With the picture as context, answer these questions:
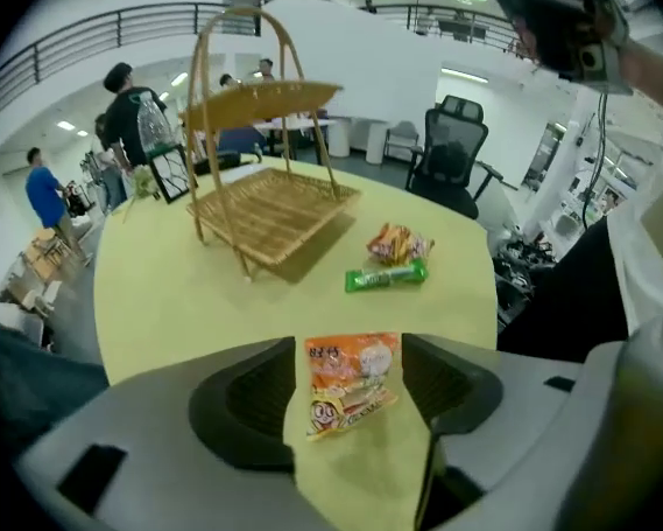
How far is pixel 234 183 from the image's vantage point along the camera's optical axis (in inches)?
13.35

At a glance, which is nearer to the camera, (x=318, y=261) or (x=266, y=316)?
(x=266, y=316)

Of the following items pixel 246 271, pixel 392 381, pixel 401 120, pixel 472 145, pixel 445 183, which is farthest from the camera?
pixel 401 120

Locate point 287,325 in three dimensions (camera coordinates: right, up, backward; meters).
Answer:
(-0.052, -0.069, -0.199)

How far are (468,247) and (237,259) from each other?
417 millimetres

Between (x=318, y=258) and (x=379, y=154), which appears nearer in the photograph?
(x=318, y=258)

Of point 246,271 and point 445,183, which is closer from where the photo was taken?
point 246,271

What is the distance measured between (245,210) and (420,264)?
1.057ft

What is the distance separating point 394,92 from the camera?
197.1 cm

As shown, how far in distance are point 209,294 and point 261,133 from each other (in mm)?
1690

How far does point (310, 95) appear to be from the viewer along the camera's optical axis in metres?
0.15

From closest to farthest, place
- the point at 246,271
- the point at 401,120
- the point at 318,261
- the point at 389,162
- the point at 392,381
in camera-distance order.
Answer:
the point at 392,381 → the point at 246,271 → the point at 318,261 → the point at 401,120 → the point at 389,162

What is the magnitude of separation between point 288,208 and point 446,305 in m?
0.31

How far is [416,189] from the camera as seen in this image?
1.16 m

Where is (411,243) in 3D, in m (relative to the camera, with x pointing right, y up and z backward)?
(0.111, 0.030, -0.228)

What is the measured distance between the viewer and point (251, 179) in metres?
0.36

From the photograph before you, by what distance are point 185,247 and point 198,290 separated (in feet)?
0.40

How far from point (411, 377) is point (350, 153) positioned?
12.283 feet

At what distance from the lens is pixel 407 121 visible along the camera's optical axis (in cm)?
218.8

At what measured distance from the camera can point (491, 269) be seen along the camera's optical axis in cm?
24.5

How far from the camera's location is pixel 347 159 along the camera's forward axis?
283.1 centimetres

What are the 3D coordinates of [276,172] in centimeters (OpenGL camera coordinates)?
(-13.4, 22.1, -38.4)

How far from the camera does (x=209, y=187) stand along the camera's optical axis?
46.4 centimetres
